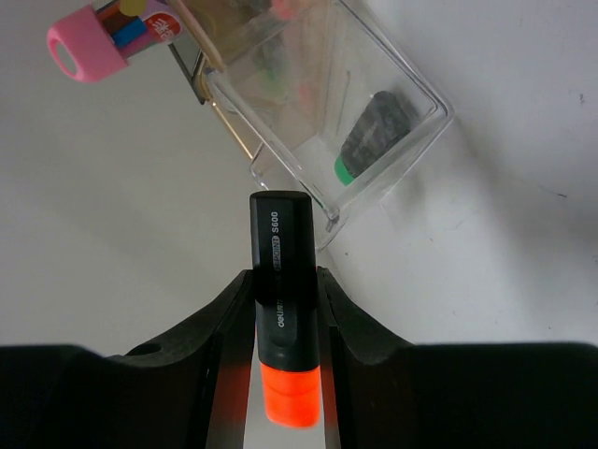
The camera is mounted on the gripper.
Prompt: The point at (575, 93) or the point at (278, 197): which one is farther away from the camera?
a. the point at (278, 197) b. the point at (575, 93)
Response: a

Prompt: Camera distance of the point at (211, 363)?
a. 4.1cm b. 6.9cm
Response: b

Prompt: Depth estimate for the point at (527, 299), please.
a. 25.7cm b. 12.4cm c. 17.9cm d. 37.0cm
Response: c

